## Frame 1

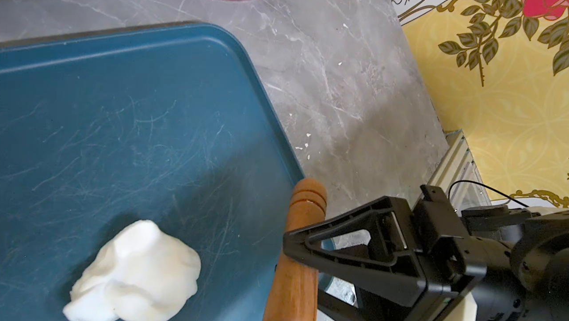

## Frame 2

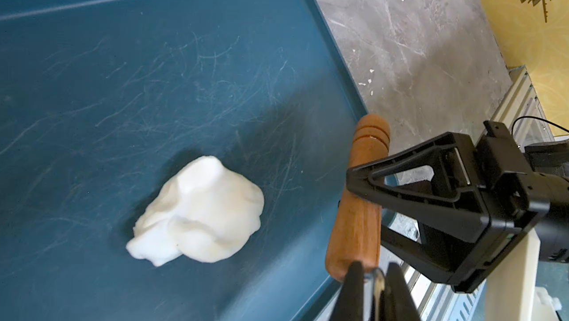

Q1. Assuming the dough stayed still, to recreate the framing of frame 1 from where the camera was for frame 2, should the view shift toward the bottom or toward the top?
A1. Toward the top.

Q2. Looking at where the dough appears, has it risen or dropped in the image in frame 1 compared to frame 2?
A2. Dropped.

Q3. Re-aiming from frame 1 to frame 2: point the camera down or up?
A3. Down.

